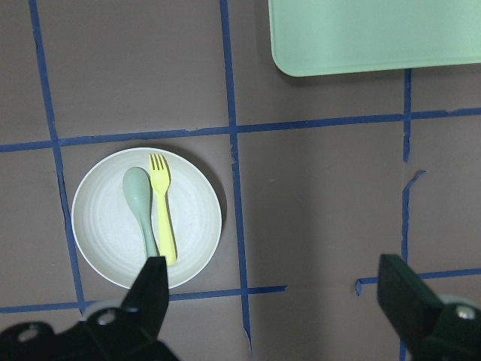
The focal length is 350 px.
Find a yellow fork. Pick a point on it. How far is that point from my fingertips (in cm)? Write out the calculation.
Where the fingertips would meet: pixel (271, 264), depth ≈ 15.9 cm
Yellow fork: pixel (162, 210), depth ≈ 49.3 cm
Ahead = object depth − fingertip depth = 49.3 − 15.9 = 33.4 cm
Right of the fingertips ≈ -12.9 cm
Down from the fingertips ≈ 0.6 cm
Distance = √(ahead² + right² + down²) = √(33.4² + (-12.9)² + 0.6²) = 35.8 cm
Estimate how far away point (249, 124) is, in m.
0.480
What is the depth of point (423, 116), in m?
0.485
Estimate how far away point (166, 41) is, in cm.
45.7
